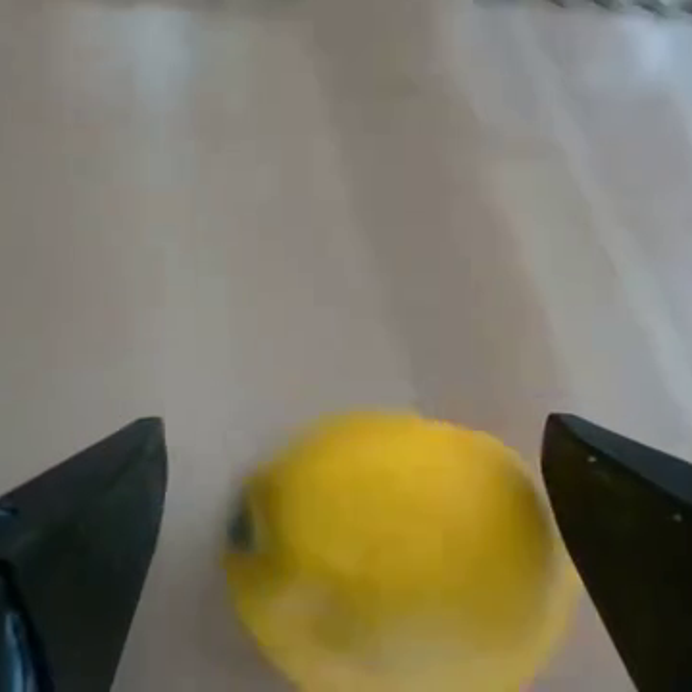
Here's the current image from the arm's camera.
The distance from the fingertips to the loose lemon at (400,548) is 0.9 in.
